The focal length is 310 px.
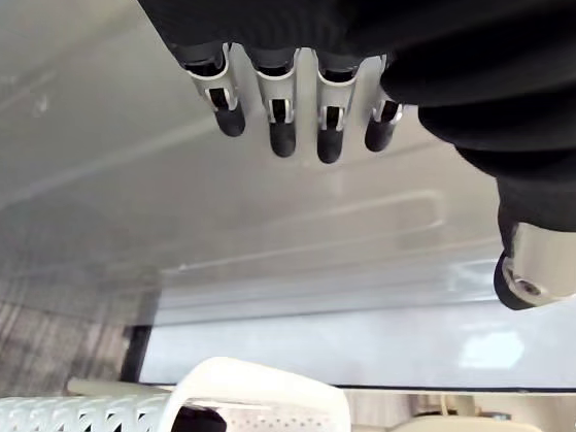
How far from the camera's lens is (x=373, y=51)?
0.06m

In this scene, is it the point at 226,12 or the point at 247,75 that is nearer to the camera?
the point at 226,12

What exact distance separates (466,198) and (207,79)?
0.20 m

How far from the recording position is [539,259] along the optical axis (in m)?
0.12

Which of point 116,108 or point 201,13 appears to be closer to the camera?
point 201,13

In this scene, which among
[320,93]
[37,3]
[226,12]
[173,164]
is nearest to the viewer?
[226,12]

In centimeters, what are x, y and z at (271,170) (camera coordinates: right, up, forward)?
(-1.1, 3.1, 21.5)

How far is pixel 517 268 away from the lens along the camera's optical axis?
141 millimetres

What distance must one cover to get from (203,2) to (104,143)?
0.17 metres

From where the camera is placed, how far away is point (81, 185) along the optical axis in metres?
0.24

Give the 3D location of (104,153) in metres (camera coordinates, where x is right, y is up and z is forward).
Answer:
(-0.120, 0.041, 0.211)

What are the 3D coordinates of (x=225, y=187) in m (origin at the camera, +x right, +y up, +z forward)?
(-0.047, 0.022, 0.238)

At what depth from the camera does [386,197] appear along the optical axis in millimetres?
236

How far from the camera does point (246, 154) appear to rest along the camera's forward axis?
8.03 inches

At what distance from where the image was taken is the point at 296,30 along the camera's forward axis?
65 millimetres

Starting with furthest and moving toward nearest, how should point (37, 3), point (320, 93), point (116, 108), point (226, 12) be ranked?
1. point (116, 108)
2. point (37, 3)
3. point (320, 93)
4. point (226, 12)

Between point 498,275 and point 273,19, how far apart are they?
0.17 meters

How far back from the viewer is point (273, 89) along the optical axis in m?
0.11

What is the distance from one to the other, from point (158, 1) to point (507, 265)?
0.17 meters

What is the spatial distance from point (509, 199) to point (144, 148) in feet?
0.65

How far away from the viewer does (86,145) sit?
20.5 cm

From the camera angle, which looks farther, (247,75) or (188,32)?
(247,75)

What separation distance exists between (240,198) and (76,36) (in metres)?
0.14
